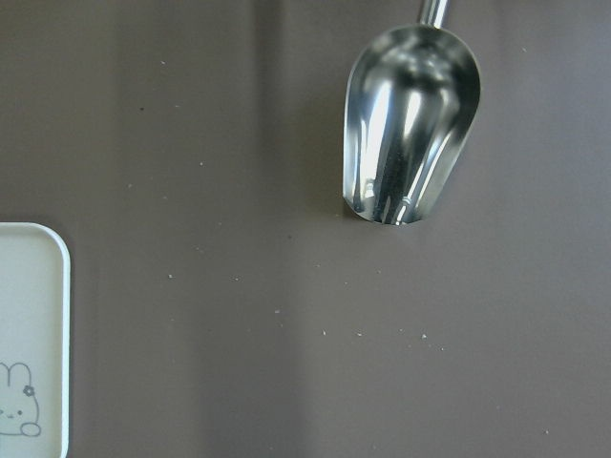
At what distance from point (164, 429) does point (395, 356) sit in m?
0.204

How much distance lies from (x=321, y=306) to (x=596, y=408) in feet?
0.761

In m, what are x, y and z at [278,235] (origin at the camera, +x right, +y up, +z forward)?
(-0.024, -0.006, 0.369)

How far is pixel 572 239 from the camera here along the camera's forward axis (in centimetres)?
35.1

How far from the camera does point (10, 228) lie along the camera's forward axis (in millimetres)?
383

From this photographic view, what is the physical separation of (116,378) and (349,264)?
8.71 inches

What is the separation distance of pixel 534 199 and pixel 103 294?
366mm

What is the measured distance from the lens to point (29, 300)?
0.382m

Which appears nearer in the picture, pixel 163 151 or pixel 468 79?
pixel 468 79

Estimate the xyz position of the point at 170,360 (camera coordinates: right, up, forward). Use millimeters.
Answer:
(-115, -112, 374)

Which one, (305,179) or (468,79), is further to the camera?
(305,179)

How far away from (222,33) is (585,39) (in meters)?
0.296

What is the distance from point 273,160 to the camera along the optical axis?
0.370 metres

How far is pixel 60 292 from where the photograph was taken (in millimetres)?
379

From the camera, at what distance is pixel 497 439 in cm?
35.3

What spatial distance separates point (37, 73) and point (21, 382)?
0.270 metres

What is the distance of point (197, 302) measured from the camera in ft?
1.223

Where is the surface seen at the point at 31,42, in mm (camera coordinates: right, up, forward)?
(-243, 164, 387)

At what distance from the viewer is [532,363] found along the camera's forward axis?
35.2cm

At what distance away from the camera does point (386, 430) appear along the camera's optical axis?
0.360m
